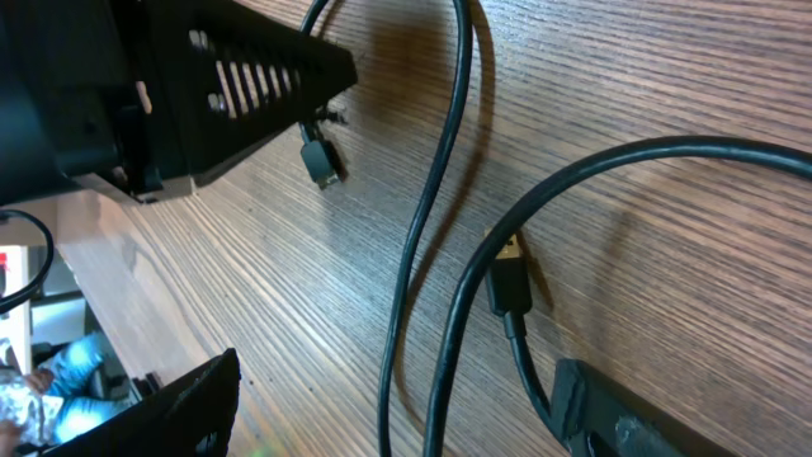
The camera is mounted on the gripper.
Looking down from my wrist, is the black USB plug at [505, 278] off to my left? Return JSON. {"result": false}
How much more must the gripper move forward for its fingers to be level with the black USB plug at [505, 278] (millimetres)? Return JSON. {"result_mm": 56}
